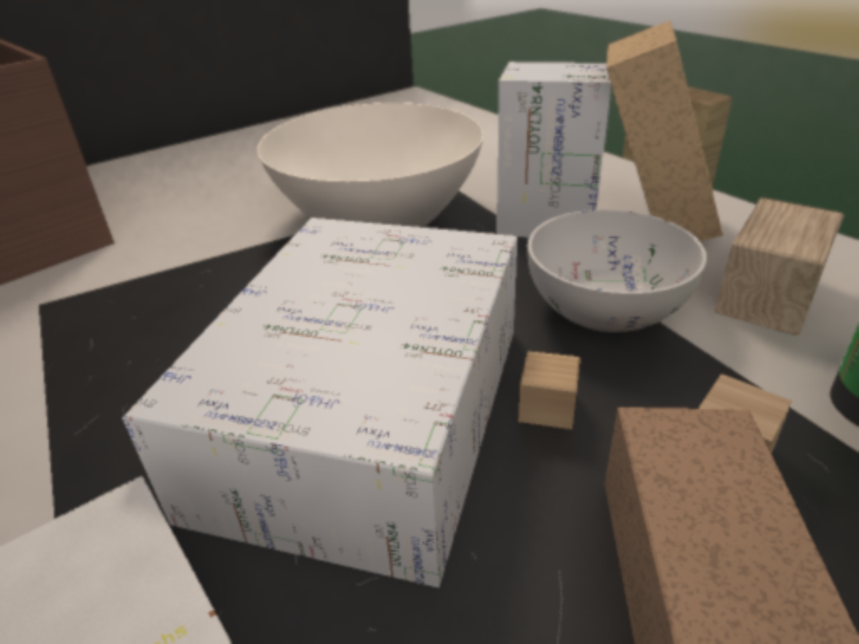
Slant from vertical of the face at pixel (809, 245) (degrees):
90
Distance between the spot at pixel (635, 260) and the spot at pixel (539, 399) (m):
0.155
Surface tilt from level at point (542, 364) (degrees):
0
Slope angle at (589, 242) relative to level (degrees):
65
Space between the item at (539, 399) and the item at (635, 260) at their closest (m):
0.038
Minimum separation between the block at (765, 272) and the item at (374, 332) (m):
0.124
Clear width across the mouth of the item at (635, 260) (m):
0.097
